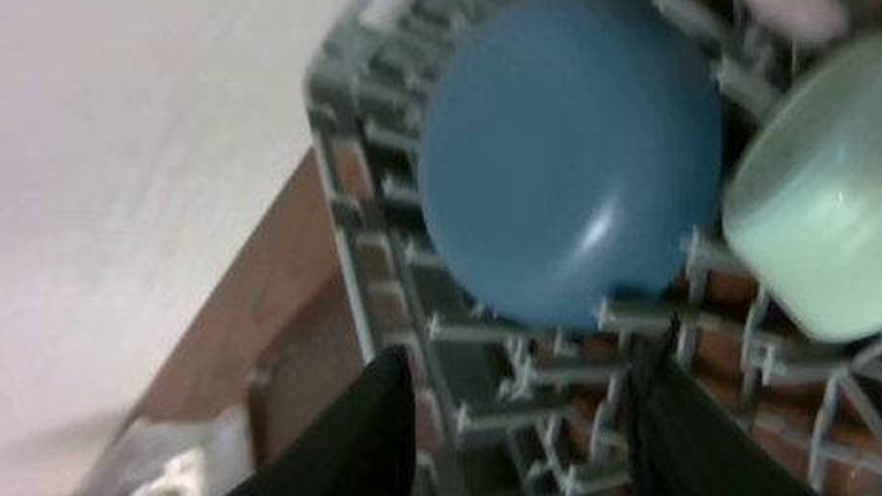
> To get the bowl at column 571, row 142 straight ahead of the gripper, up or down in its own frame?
It's down.
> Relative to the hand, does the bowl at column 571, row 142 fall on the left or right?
Right, no doubt.
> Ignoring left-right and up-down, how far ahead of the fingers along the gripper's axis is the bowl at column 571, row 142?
Approximately 20.2 cm.
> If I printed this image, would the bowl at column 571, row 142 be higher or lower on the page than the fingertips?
The bowl at column 571, row 142 is higher in the image.
